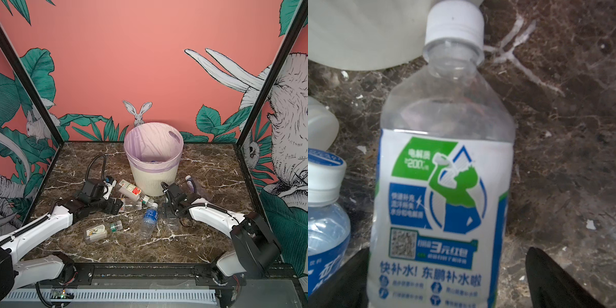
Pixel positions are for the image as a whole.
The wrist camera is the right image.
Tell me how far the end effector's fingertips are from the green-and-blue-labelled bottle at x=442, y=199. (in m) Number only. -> 0.048
